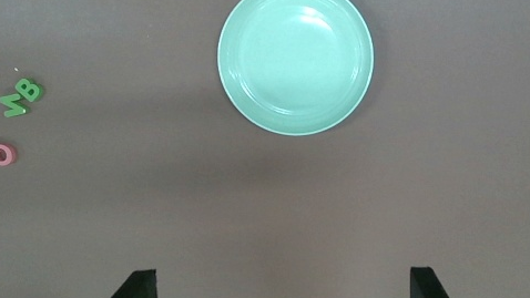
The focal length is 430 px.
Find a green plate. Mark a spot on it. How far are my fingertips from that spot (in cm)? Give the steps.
Where the fingertips would meet: at (283, 276), depth ≈ 16.4 cm
Green plate: at (295, 49), depth ≈ 56.1 cm
Ahead = object depth - fingertip depth = 56.1 - 16.4 = 39.7 cm
Right of the fingertips ≈ -1.0 cm
Down from the fingertips ≈ -15.3 cm
Distance = √(ahead² + right² + down²) = √(39.7² + (-1.0)² + (-15.3)²) = 42.6 cm
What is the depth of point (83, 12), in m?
0.565
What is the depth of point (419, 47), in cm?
55.7
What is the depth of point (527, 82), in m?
0.560
